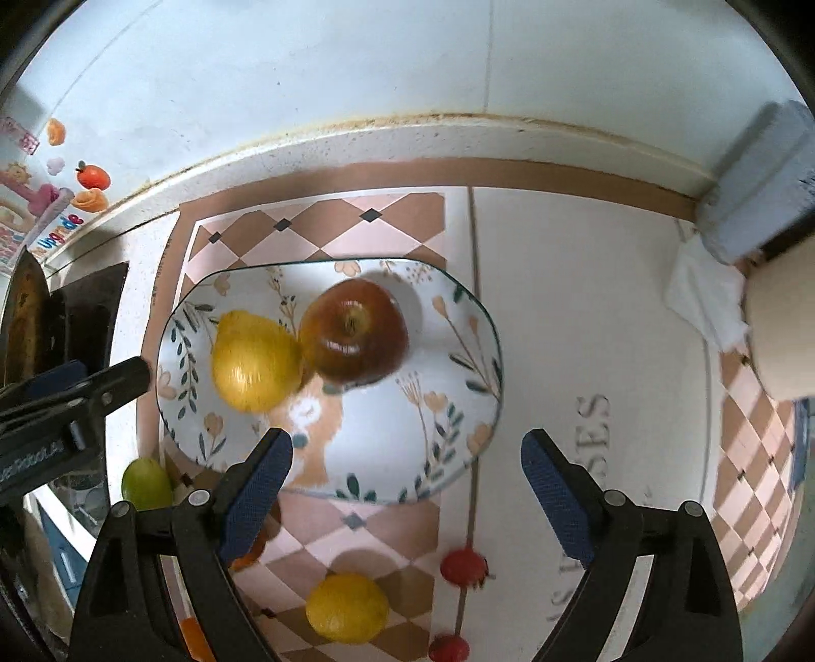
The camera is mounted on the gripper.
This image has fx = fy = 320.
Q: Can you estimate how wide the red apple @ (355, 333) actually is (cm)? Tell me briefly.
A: Maybe 6 cm.
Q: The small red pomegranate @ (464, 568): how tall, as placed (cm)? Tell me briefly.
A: I'd say 2 cm.
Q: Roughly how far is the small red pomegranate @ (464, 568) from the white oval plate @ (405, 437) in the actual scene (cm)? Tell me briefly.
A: roughly 10 cm
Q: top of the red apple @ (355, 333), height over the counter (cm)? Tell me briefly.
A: It reaches 6 cm.
